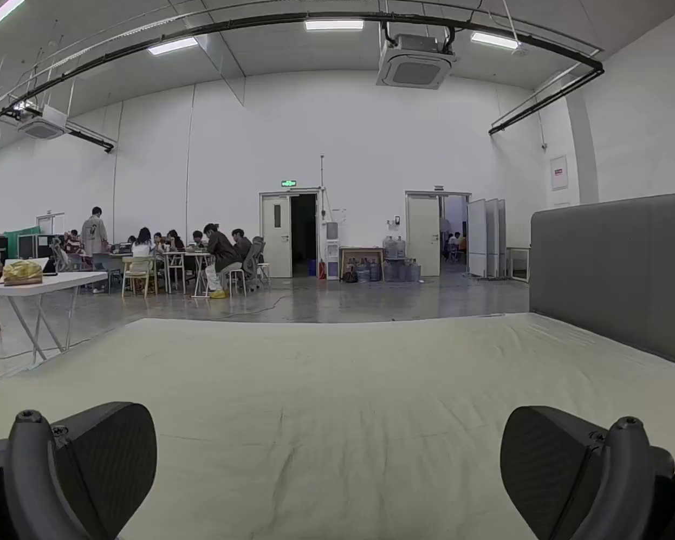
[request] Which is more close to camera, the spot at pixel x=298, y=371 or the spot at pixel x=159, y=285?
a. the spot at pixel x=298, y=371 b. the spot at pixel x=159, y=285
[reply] a
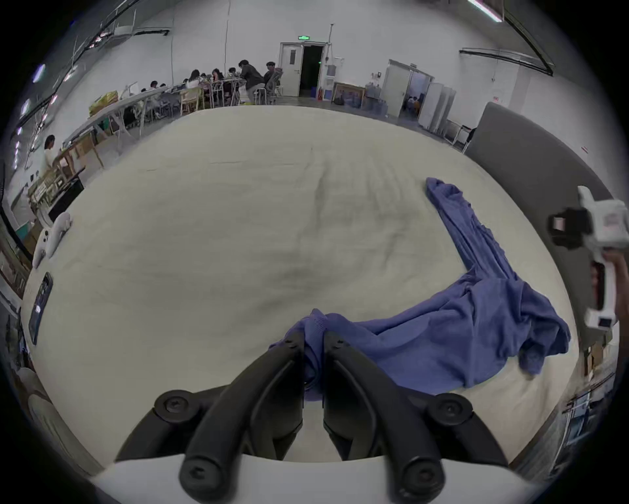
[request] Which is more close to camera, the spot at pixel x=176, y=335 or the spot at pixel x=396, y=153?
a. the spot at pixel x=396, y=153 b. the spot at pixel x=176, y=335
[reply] b
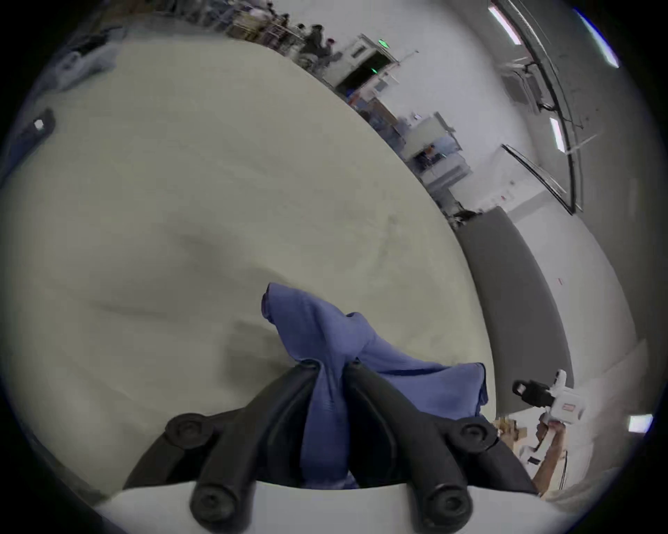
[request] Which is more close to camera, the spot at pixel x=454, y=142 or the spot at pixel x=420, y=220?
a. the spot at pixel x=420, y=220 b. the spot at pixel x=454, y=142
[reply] a
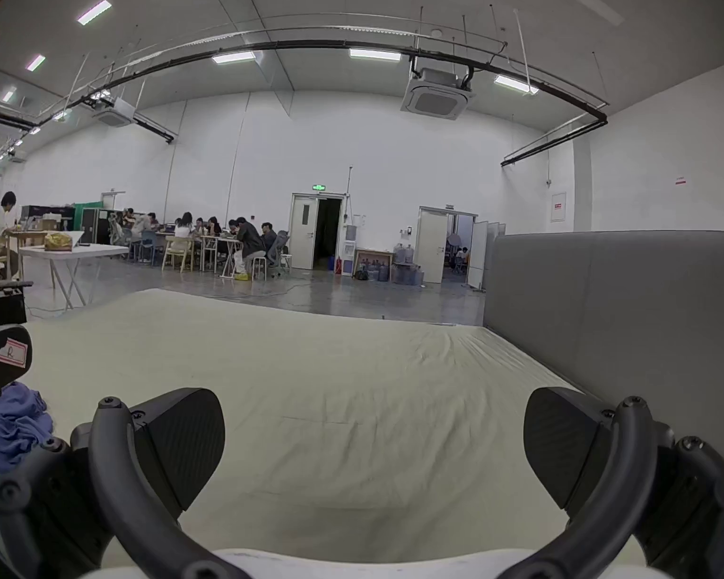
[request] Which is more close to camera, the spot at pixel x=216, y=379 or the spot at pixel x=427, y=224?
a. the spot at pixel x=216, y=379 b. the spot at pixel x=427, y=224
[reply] a
